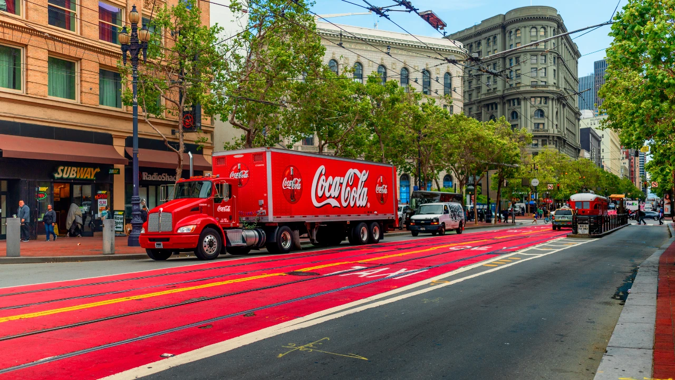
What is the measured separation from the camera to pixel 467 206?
64438 mm

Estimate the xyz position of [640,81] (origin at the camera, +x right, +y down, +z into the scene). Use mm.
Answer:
(9344, -3353, 17266)

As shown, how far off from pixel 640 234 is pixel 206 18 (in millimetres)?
30596

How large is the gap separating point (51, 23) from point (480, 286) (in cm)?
2407

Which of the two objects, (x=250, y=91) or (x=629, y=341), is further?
(x=250, y=91)

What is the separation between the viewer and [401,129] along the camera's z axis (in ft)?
133

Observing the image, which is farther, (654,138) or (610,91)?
(610,91)

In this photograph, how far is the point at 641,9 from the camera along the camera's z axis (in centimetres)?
1290

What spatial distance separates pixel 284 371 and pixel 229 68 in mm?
24204

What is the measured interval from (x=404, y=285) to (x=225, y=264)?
20.0ft

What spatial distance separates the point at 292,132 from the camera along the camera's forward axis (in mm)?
32219

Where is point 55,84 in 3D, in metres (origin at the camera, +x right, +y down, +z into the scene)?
(-13.35, -5.01, 26.56)

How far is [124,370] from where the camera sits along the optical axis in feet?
18.0

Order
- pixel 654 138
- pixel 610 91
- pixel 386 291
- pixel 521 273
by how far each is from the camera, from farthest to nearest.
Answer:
pixel 610 91
pixel 654 138
pixel 521 273
pixel 386 291

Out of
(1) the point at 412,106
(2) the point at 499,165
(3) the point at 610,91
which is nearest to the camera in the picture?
(3) the point at 610,91

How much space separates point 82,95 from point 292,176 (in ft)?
44.7

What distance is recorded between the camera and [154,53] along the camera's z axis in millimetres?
26516

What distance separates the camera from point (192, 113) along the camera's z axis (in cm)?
3186

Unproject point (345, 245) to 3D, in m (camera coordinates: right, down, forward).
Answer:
(0.34, 2.42, 24.66)

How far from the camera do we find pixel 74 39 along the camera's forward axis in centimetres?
2672

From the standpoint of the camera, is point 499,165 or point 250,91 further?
point 499,165

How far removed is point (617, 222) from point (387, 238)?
23.2 metres

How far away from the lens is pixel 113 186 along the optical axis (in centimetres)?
2897
